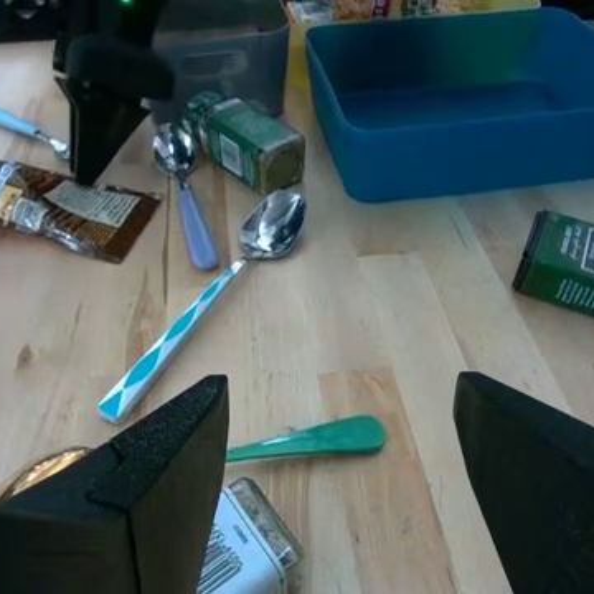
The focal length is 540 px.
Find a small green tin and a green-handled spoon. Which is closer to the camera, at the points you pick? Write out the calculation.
Small green tin: pixel (246, 141), depth ≈ 40.1 cm
Green-handled spoon: pixel (307, 438), depth ≈ 26.8 cm
Compare the depths: 26.8 < 40.1
Closer: green-handled spoon
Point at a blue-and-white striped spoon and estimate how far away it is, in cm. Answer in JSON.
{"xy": [195, 314], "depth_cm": 32.0}
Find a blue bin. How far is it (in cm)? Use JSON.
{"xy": [482, 91], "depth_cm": 52.7}
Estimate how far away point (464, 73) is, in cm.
52.3
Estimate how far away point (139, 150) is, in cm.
46.4
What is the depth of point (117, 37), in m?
0.360
